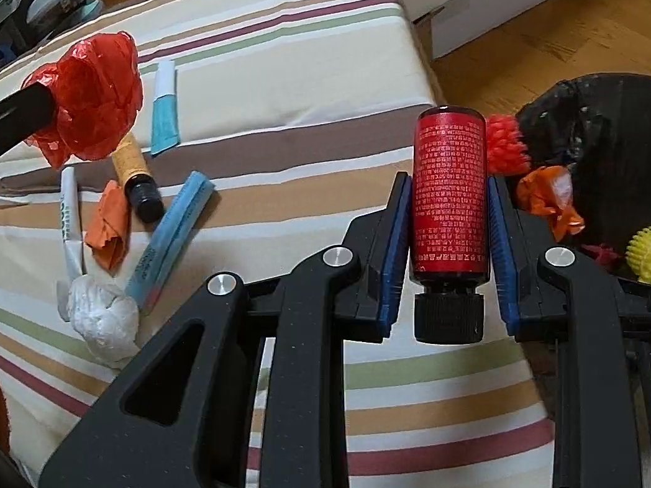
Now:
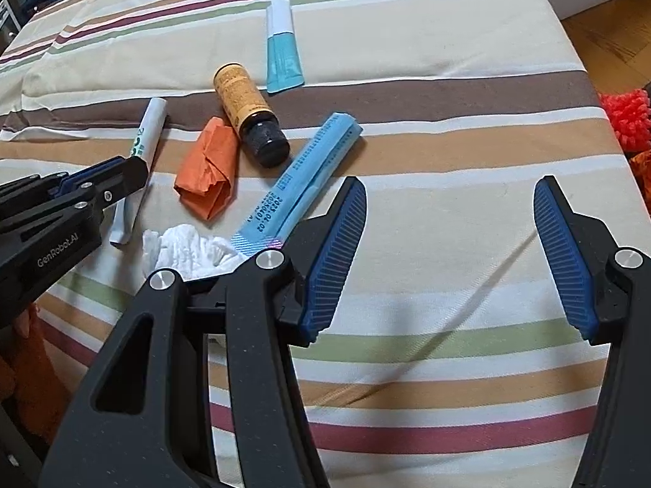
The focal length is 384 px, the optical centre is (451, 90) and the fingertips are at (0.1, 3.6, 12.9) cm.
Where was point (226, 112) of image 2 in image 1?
[117, 175]
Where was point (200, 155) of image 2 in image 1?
[98, 215]
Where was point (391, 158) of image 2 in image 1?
[240, 210]
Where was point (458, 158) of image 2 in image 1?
[293, 207]
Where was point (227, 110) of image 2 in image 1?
[117, 174]
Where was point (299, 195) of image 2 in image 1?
[167, 247]
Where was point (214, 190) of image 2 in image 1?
[110, 245]
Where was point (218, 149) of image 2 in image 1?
[111, 209]
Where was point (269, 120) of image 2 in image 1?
[146, 181]
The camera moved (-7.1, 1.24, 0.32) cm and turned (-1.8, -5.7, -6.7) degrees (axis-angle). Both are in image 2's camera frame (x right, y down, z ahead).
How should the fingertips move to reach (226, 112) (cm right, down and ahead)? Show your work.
In image 1: (117, 175)
Lens distortion: too large to triangulate
Depth ≈ 18.3 cm
Right of the camera ≈ -12.3 cm
Down from the camera ≈ 1.2 cm
Offset = (right, down, depth) − fingertips = (-12.3, 1.2, 18.3) − (0.1, 3.6, 12.9) = (-12.4, -2.4, 5.4) cm
Would the fingertips close on that exact spot? no
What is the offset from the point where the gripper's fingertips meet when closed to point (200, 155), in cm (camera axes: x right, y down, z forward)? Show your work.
In image 1: (98, 215)
Lens distortion: too large to triangulate
Depth ≈ 16.2 cm
Right of the camera ≈ -12.7 cm
Down from the camera ≈ 3.3 cm
Offset = (right, down, depth) − fingertips = (-12.7, 3.3, 16.2) − (0.1, 3.6, 12.9) = (-12.8, -0.3, 3.3) cm
Would the fingertips close on that exact spot? no
